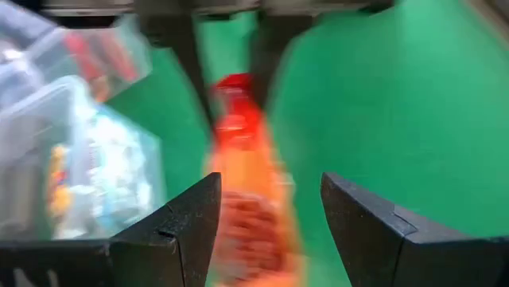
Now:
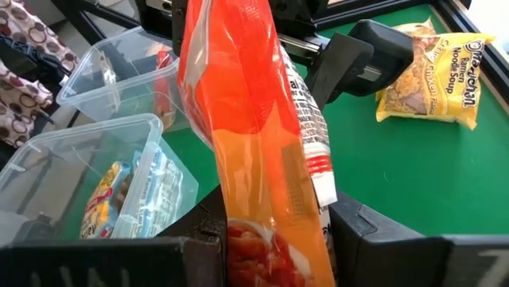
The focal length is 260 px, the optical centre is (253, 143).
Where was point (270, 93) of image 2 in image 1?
moved
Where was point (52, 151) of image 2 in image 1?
out of view
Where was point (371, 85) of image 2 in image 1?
moved
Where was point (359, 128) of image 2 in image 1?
hidden
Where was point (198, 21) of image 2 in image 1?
moved
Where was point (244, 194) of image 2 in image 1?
moved
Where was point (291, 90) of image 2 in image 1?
moved
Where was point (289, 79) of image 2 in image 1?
moved
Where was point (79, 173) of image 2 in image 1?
[26, 170]
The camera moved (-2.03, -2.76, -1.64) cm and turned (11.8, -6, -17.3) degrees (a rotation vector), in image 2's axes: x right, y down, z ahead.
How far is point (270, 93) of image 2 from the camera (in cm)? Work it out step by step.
Same point in image 1: it moved, so can't triangulate
Estimated depth ≈ 6.8 cm
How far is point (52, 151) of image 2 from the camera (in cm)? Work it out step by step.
Same point in image 1: out of view, so can't triangulate
Estimated depth ≈ 41.3 cm
